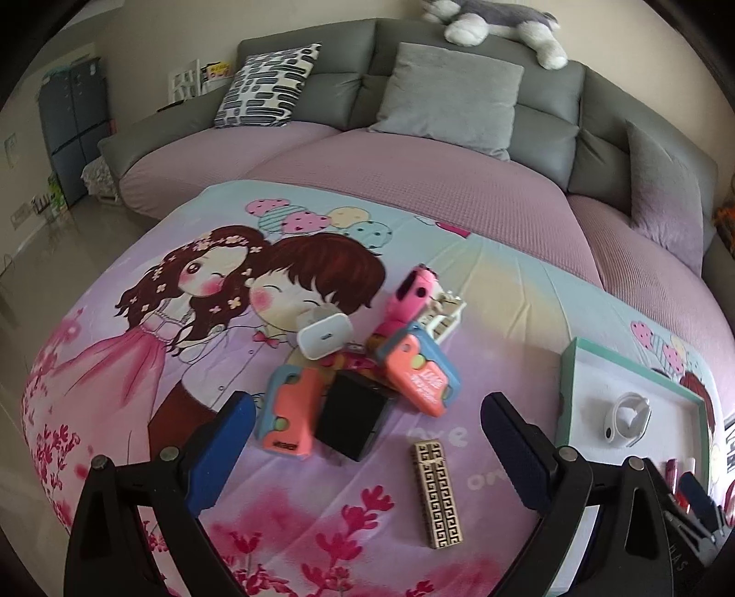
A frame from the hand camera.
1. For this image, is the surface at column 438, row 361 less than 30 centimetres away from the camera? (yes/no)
Yes.
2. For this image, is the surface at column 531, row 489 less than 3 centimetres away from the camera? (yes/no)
No.
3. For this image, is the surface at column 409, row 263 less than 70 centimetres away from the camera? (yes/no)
Yes.
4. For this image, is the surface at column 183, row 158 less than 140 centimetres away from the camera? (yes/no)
Yes.
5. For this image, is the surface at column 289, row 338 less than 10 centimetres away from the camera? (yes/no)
No.
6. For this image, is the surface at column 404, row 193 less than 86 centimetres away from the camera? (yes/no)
Yes.
